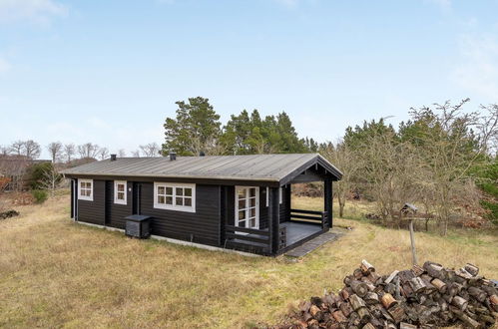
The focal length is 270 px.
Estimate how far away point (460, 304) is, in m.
4.258
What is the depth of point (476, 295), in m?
4.395
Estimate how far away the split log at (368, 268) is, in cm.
476.2
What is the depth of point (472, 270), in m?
4.598
